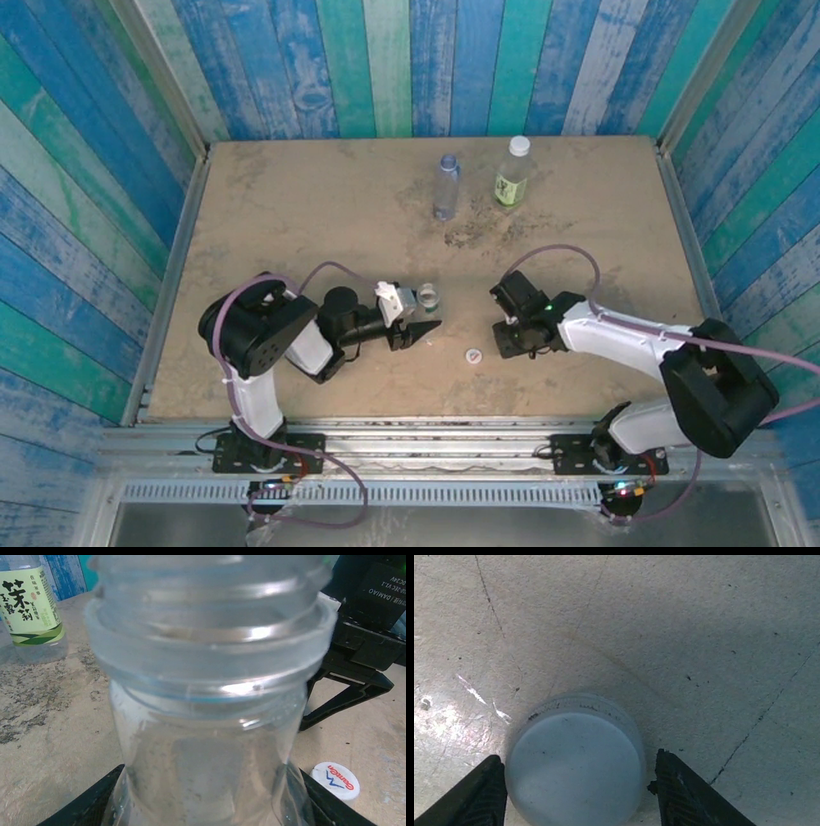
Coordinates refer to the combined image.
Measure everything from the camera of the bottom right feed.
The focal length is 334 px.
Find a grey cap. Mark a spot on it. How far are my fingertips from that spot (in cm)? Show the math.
Where the fingertips would meet: at (581, 771), depth ≈ 9.6 cm
Grey cap: at (574, 763), depth ≈ 8.5 cm
Forward = object depth - fingertip depth = 8.5 - 9.6 = -1.1 cm
Right of the fingertips ≈ -0.2 cm
Down from the fingertips ≈ -0.6 cm
Total distance = √(forward² + right² + down²) = √((-1.1)² + (-0.2)² + (-0.6)²) = 1.3 cm
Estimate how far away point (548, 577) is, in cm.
9.3
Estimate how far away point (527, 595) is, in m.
0.094
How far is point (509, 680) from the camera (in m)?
0.098
